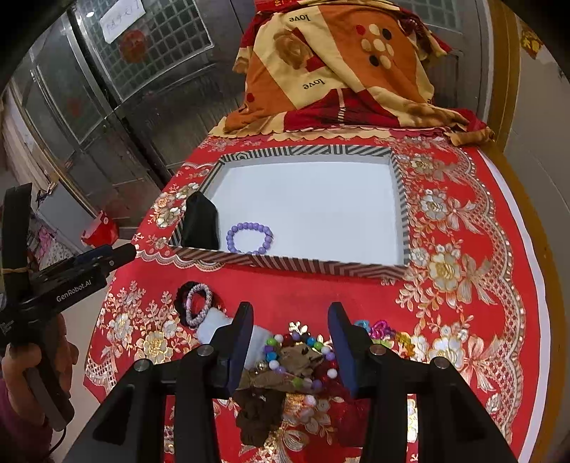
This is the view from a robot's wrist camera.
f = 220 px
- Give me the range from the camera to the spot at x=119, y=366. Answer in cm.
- I'd estimate 24.6 centimetres.
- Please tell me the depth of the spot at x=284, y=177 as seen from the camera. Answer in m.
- That's 0.373 metres.
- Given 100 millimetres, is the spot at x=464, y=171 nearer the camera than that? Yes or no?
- no
